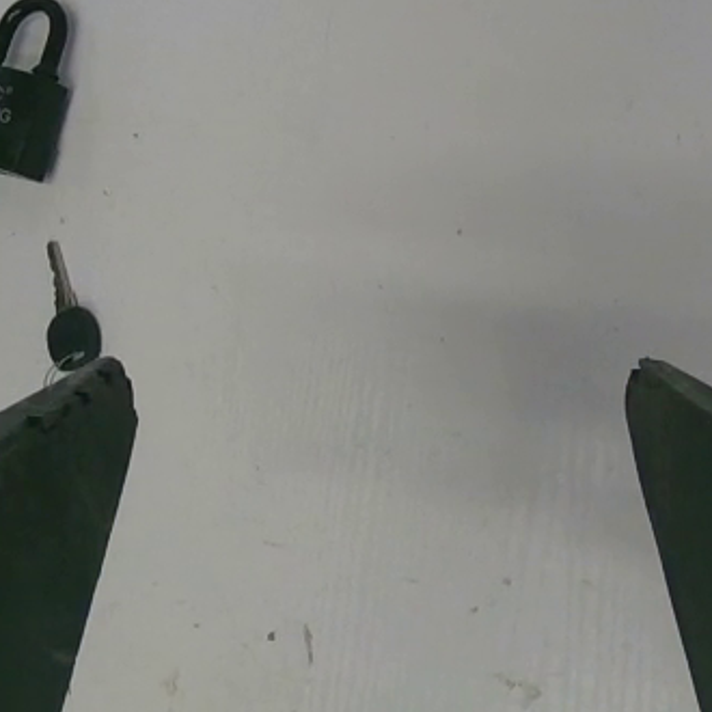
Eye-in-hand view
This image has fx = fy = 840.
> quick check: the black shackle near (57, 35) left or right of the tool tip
Left.
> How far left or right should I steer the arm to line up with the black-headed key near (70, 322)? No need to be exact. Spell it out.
Fourteen centimetres to the left.
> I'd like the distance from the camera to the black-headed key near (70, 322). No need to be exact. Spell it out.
Thirty-eight centimetres.
